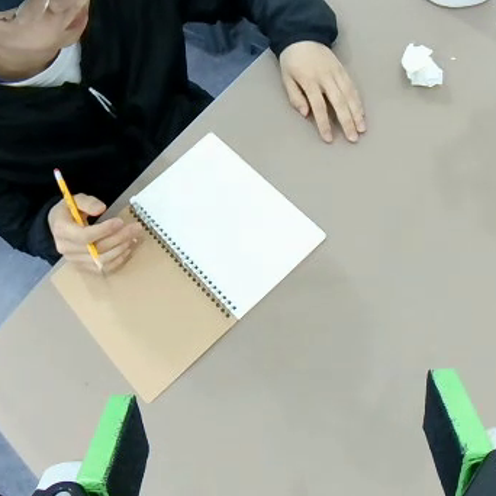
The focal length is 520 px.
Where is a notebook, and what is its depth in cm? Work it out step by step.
Location: (225, 237)
Edges: (97, 341), (268, 182)
Apparent span = sqrt((268 - 97)^2 + (341 - 182)^2) = 233 px
Real span: about 27.9 cm
Depth = focal length * real span / apparent span = 520 * 27.9 / 233 = 62.3 cm
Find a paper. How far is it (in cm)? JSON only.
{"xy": [424, 73], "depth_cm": 63.4}
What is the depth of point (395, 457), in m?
0.494
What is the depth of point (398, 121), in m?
0.632
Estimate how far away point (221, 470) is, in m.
0.521
